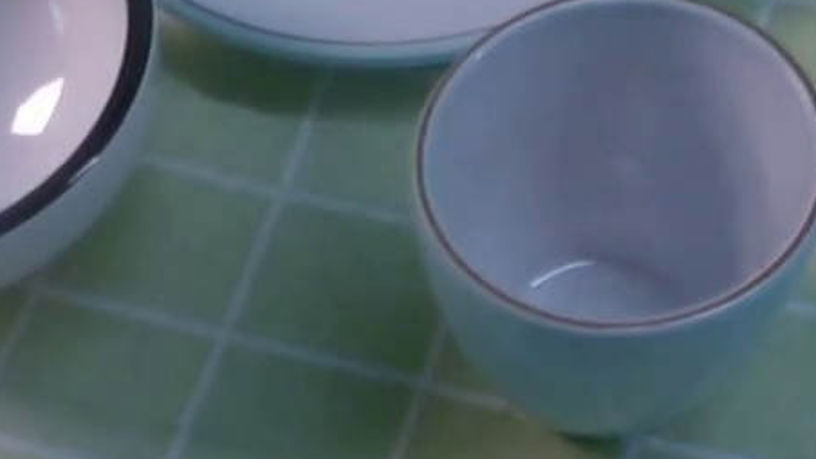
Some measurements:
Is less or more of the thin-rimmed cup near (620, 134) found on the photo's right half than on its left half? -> more
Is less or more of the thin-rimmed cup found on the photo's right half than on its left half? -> more
